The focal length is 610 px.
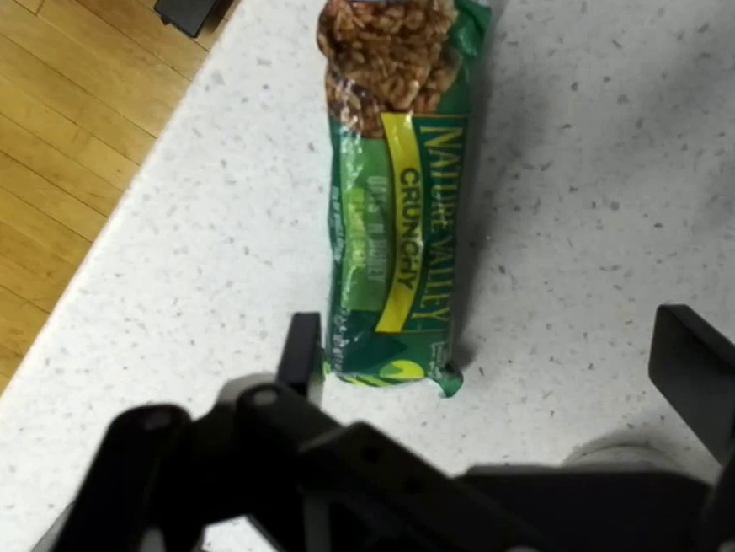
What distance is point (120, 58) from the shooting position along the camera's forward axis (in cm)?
100.6

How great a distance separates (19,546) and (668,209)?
28.1cm

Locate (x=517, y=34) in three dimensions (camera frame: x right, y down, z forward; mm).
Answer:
(44, -71, 179)

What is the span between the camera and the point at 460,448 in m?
0.24

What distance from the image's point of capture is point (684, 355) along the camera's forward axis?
5.58 inches

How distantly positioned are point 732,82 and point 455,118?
0.09 meters

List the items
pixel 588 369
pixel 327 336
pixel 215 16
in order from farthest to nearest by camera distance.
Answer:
1. pixel 215 16
2. pixel 588 369
3. pixel 327 336

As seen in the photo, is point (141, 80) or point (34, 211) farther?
point (34, 211)

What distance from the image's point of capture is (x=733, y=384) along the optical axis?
0.12m

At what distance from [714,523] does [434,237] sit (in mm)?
113

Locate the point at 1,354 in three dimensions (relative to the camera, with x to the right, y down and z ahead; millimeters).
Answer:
(-722, 154, 1220)

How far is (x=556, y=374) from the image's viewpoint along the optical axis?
22.4 cm

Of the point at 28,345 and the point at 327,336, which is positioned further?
the point at 28,345

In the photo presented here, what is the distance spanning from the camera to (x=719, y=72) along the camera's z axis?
0.18m

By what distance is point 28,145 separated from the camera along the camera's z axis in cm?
105.9

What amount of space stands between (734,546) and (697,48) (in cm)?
15.8

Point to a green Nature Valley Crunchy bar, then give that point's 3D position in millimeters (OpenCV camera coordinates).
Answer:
(399,221), at (9, -16, 175)

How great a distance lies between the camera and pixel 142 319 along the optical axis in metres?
0.22
